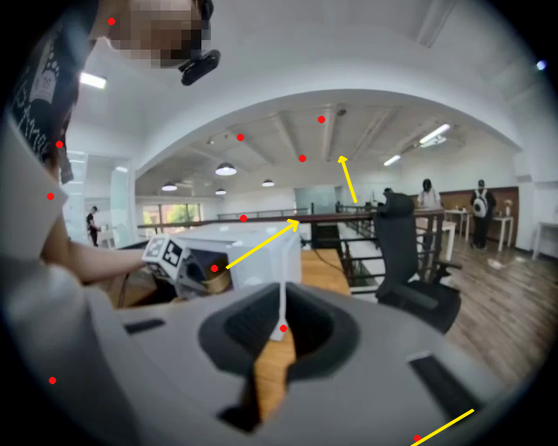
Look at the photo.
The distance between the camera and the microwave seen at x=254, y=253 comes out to 0.23 m.
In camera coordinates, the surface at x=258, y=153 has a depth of 5.06 m.
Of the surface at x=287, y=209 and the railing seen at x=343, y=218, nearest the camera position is the railing seen at x=343, y=218.
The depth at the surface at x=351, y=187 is 6.13 m.
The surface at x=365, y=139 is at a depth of 3.78 m.
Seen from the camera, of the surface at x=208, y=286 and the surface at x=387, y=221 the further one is the surface at x=387, y=221.
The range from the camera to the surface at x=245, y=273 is 0.24 m.
